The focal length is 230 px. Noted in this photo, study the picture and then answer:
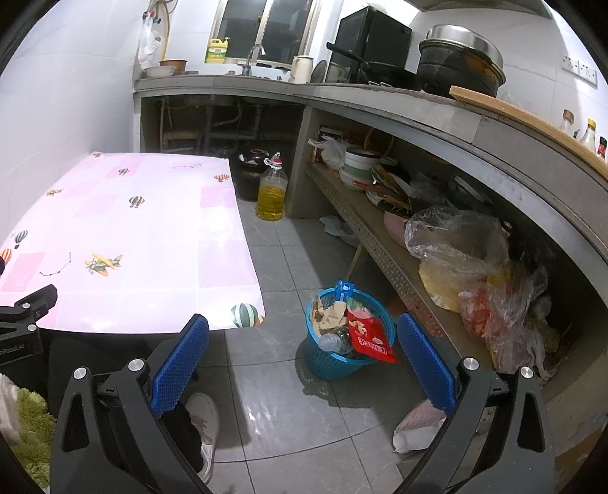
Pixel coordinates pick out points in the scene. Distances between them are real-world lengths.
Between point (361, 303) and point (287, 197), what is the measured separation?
34.09 inches

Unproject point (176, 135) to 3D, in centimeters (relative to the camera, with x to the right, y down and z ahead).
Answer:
(-94.0, -86.2, 142.5)

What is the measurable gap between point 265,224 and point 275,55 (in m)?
1.431

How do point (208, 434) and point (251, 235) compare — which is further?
point (251, 235)

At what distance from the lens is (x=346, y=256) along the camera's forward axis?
1.175 metres

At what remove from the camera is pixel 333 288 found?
674 millimetres

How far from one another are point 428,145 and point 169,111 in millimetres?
1711

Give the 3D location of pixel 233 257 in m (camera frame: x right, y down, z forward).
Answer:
(-0.091, 0.009, 0.309)

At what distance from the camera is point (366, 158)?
0.857m

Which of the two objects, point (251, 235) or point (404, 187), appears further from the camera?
point (251, 235)

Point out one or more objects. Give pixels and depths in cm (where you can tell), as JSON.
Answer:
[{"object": "table", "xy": [152, 243], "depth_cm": 29.2}, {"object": "red snack bag", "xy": [369, 334], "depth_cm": 54.9}, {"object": "clear bottle", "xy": [334, 340]}, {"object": "blue basket", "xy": [342, 360], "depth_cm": 49.1}]

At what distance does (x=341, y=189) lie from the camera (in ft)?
3.021

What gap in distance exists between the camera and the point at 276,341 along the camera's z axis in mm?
729

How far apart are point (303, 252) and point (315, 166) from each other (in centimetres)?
43.5

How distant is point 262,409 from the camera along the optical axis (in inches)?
21.10

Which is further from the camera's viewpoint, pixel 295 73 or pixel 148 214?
pixel 295 73

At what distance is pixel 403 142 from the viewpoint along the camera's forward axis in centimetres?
108.6

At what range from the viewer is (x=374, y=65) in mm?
688
